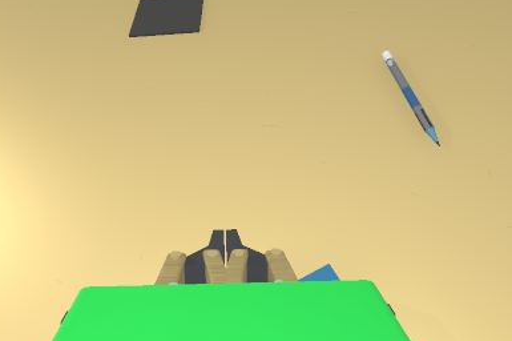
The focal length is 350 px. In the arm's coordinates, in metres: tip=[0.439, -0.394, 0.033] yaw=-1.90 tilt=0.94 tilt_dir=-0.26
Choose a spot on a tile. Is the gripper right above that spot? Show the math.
Tile: pixel (168, 13)
Where the gripper would land, going straight down: (234, 276)
Offset right in the image ≈ -0.061 m
Offset up in the image ≈ 0.291 m
Image right, in the arm's axes = (cos(yaw), sin(yaw)) = (cos(-1.90), sin(-1.90)) = (-0.323, -0.946)
Image up, in the arm's axes = (-sin(yaw), cos(yaw)) = (0.946, -0.323)
Move = offset right * image right + offset up * image up = -0.061 * (-0.323, -0.946) + 0.291 * (0.946, -0.323) = (0.295, -0.036) m
Target = tip + move = (0.439, -0.394) + (0.295, -0.036) = (0.734, -0.430) m
Length of the move = sqrt(0.295^2 + (-0.036)^2) = 0.297 m
Lined up (within 0.02 m)? 0.297 >= 0.02, so no
